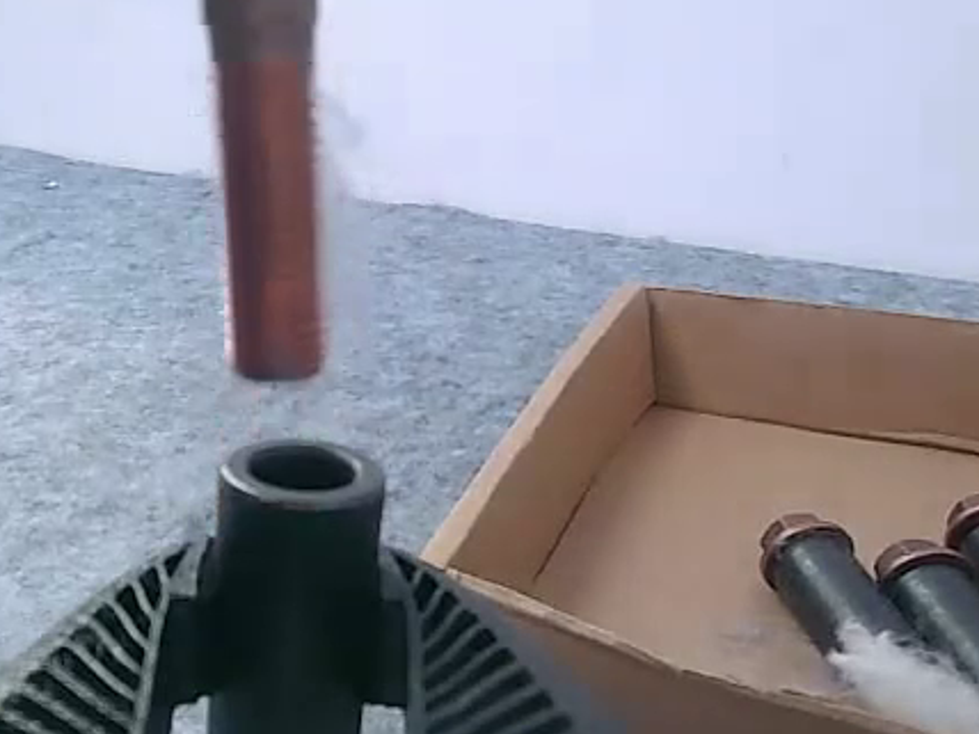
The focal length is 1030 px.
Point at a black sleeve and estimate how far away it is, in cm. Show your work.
Pixel: (296, 597)
Edges: (204, 610), (380, 613)
Size in pixels = √((380 - 204)² + (613 - 610)²) = 176 px
Actual size ≈ 2.0 cm
Distance from the camera = focal length × actual size / size in pixels = 1030 × 2.0 / 176 = 11.7 cm
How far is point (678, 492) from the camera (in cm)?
28.1
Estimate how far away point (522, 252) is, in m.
0.454
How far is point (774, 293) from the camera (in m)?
0.395
